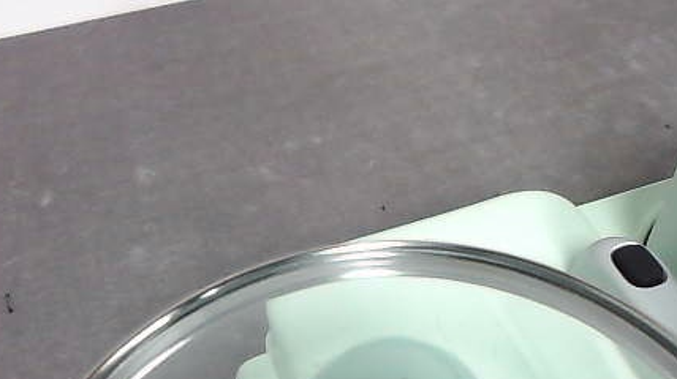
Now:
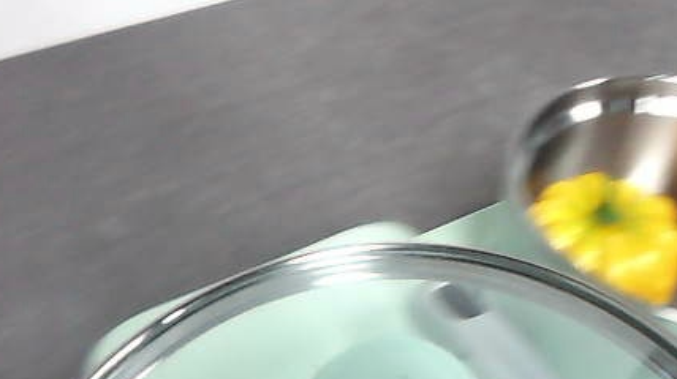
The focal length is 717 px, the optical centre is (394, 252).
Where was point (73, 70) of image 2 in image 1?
[231, 20]
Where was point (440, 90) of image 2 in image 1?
[590, 65]
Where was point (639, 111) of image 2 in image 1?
out of view
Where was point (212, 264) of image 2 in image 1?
[359, 217]
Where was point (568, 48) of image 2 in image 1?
out of view
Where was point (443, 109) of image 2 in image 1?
[592, 84]
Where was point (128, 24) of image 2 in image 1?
out of view
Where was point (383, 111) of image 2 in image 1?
[530, 81]
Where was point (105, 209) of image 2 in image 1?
[259, 155]
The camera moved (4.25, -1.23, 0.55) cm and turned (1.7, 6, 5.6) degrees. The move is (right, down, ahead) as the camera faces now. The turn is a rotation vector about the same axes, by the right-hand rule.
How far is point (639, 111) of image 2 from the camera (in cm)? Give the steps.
In image 1: out of view, so can't triangulate
Depth ≈ 37.0 cm
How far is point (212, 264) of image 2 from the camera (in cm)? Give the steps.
In image 1: (359, 217)
Lens distortion: small
With the camera's turn undone = (359, 217) rotated by (-1.7, -6, -5.6) degrees = (281, 245)
Shift in x = 281 - 212 = 69 px
Pixels from centre = 281 - 394 = -113 px
Depth = (focal length · move right - pixels from centre · move ahead) / shift = (717 · 4.25 - (-113) · 0.55) / 69 = (3047.25 - (-62.15)) / 69 = 3109.4 / 69 = 45.1 cm
